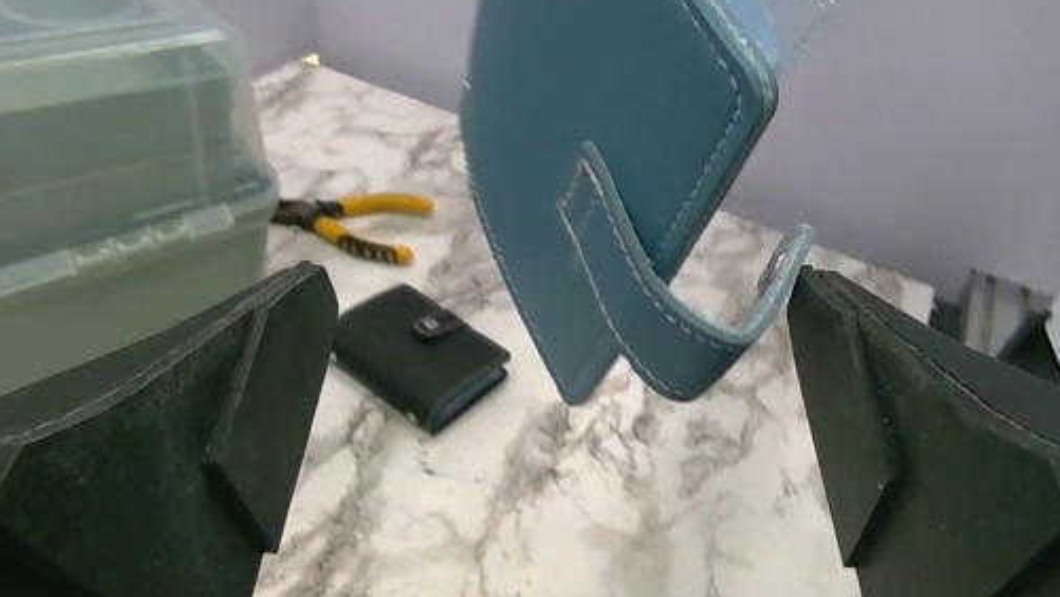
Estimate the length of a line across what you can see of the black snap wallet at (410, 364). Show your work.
Physical size ≈ 7.0 cm
Edges: (385, 401), (447, 313)
Apparent size = √((447 - 385)² + (401 - 313)²) = 108 px
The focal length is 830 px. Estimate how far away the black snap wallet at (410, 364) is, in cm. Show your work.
Depth = focal length × physical size / apparent size = 830 × 7.0 / 108 = 53.8 cm
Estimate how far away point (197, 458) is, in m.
0.102
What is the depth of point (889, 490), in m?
0.106
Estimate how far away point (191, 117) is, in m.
0.450
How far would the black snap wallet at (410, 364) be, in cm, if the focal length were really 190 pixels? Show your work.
Depth = focal length × physical size / apparent size = 190 × 7.0 / 108 = 12.3 cm
